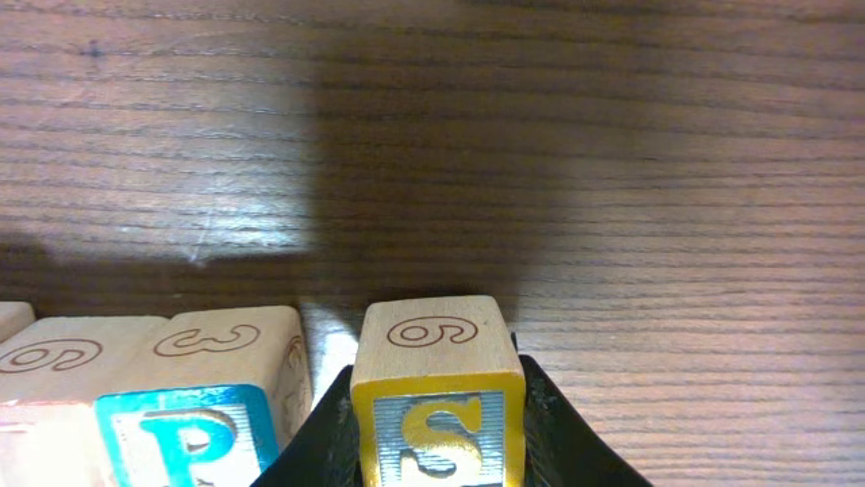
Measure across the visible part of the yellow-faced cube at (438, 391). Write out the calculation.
True size ≈ 3.0 cm
Endpoints: (352, 391), (525, 391)
Size in the image = 525 − 352 = 173 px
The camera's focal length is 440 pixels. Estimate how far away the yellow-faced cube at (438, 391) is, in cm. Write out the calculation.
Distance = focal length × true size / size in the image = 440 × 3.0 / 173 = 7.6 cm
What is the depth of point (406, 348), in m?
0.084
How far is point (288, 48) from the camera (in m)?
0.086
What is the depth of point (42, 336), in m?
0.092
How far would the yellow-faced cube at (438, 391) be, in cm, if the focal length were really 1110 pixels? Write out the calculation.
Distance = focal length × true size / size in the image = 1110 × 3.0 / 173 = 19.2 cm
